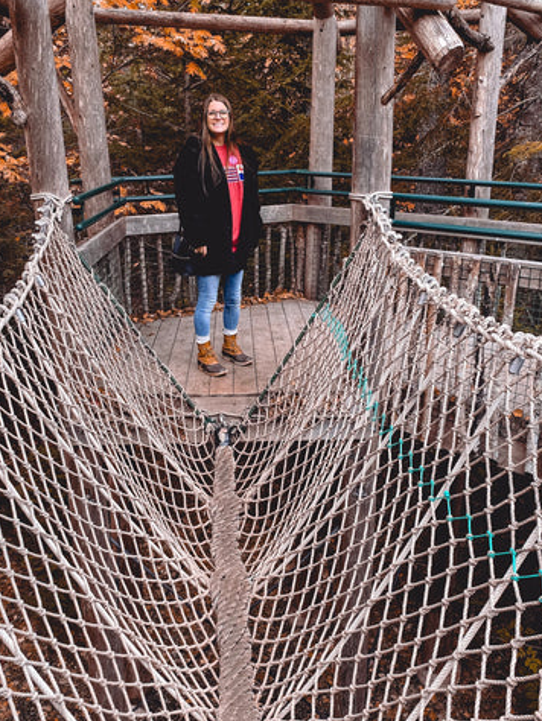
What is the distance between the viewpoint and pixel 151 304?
5.66 meters

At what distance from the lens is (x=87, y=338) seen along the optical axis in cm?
271

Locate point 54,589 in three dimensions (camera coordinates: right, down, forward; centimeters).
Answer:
(-53, 56, 153)

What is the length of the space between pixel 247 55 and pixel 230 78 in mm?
383

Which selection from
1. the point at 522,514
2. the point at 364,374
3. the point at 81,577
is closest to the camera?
the point at 81,577

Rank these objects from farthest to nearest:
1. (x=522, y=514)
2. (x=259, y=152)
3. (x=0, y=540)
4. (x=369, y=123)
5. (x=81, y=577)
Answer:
(x=259, y=152) > (x=522, y=514) > (x=369, y=123) > (x=81, y=577) > (x=0, y=540)

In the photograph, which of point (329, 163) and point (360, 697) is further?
point (329, 163)

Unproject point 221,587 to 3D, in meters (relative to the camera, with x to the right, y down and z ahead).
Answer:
(-0.18, 0.81, 2.25)

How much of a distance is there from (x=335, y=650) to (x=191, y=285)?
3662mm

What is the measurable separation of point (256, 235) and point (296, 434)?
1135mm

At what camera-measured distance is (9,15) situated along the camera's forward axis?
2732mm

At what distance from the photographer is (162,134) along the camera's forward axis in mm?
7581

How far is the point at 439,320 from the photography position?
3.56 metres

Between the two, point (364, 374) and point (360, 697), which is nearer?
point (364, 374)

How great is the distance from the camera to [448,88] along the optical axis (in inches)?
271

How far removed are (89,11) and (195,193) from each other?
6.04 feet

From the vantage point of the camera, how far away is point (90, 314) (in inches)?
112

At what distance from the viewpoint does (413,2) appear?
2.76 m

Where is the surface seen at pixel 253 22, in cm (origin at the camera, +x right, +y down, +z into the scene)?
(-13, -250, 481)

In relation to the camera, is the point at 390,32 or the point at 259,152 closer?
the point at 390,32

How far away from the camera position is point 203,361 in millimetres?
3512

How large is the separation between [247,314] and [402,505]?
5.79 feet

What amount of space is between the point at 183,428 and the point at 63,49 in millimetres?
5635
